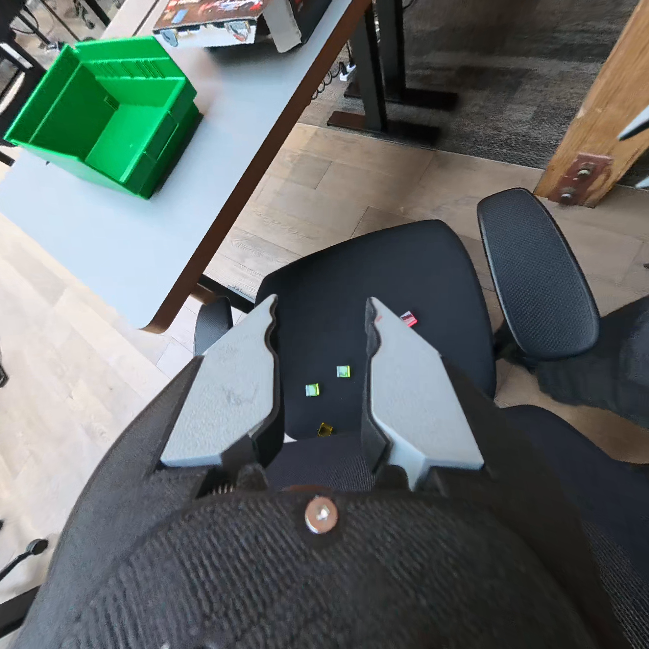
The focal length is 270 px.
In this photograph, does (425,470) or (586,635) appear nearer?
(586,635)

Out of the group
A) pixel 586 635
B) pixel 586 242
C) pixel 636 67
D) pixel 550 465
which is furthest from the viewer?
pixel 586 242

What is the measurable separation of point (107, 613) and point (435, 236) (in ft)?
2.195

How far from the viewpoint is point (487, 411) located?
74 millimetres

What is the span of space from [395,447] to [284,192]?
1517mm

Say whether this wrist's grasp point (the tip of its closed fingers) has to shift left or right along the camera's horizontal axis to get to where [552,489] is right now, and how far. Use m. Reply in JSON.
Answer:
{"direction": "right", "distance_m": 0.048}

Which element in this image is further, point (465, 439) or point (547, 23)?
point (547, 23)

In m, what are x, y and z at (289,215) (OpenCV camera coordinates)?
(-0.171, -0.538, 1.345)

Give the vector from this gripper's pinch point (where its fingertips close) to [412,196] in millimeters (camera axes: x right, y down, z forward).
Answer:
(373, -529, 1003)

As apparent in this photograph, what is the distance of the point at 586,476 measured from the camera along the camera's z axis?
0.208 metres

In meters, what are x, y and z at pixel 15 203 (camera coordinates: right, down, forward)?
(-0.726, -0.284, 0.639)

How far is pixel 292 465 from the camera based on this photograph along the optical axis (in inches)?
13.85

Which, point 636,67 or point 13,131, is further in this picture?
point 636,67

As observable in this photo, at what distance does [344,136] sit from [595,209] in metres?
1.073

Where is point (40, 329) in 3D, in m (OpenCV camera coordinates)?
(-1.865, 0.032, 1.788)

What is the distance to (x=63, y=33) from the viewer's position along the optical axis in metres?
2.905

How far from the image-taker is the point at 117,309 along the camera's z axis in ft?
1.372

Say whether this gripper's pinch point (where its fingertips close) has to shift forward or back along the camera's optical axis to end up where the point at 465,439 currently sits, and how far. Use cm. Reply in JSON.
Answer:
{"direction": "back", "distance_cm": 8.6}

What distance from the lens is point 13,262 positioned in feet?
6.936

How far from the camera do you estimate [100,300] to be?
1.658 meters

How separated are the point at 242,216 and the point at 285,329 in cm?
103.4

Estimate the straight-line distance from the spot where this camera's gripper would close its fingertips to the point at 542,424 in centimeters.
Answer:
29.7

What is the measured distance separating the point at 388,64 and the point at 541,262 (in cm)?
132.5

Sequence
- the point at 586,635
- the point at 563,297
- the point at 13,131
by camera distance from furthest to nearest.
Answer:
the point at 13,131, the point at 563,297, the point at 586,635

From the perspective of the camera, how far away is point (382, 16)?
40.38 inches

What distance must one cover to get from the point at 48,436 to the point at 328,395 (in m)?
1.853

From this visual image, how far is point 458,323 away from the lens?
0.544 meters
